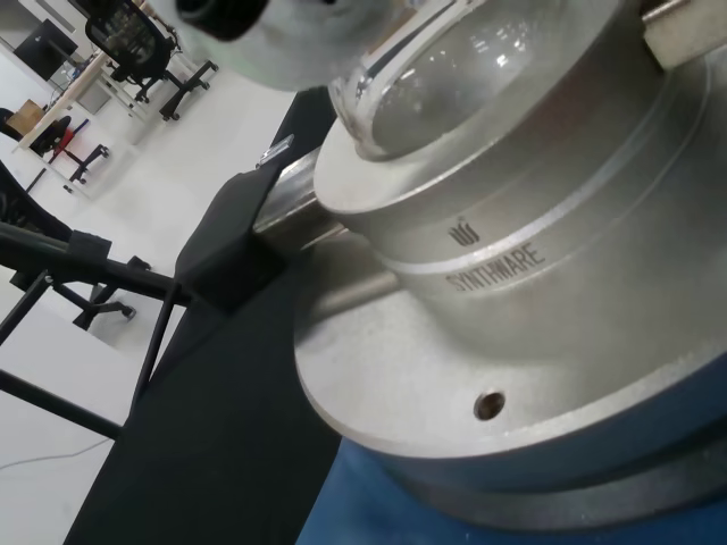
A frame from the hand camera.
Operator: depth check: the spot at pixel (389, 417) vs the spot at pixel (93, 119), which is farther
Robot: spot at pixel (93, 119)
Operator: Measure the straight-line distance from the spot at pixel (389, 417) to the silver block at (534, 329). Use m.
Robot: 0.03
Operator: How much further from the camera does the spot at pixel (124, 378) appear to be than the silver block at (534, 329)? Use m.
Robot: 2.01
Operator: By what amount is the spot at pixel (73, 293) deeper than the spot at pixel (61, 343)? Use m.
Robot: 0.92
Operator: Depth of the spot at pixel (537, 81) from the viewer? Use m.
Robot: 0.11
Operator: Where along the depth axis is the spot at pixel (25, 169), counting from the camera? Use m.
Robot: 5.45
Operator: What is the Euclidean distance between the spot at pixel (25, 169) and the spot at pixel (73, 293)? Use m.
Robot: 3.05
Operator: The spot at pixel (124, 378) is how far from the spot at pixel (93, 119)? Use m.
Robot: 4.03
